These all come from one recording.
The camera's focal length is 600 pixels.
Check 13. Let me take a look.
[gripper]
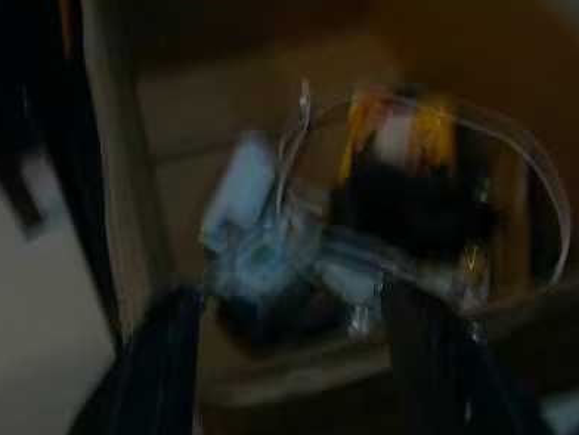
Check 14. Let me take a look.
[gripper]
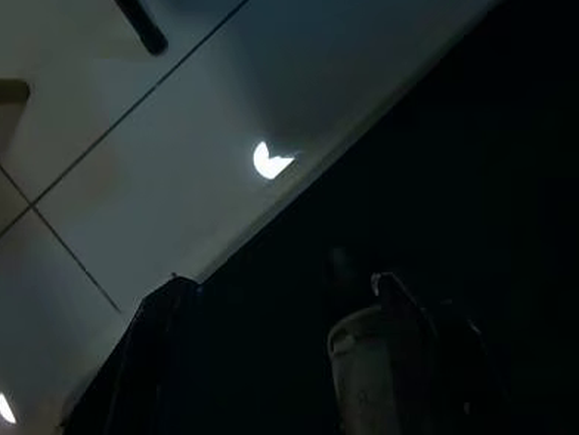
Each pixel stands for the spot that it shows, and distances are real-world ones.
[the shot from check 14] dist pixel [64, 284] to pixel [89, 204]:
0.104m
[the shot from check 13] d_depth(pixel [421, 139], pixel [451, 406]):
0.389m
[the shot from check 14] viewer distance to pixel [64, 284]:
0.713m
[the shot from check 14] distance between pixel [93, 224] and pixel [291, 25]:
0.334m
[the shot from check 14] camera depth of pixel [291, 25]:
0.684m
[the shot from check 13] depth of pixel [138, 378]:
0.077m
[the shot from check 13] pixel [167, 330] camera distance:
0.088m
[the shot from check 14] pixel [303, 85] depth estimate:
0.685m
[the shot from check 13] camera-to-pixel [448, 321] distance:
0.092m
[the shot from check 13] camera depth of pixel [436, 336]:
0.090m
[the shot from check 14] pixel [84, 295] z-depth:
0.711m
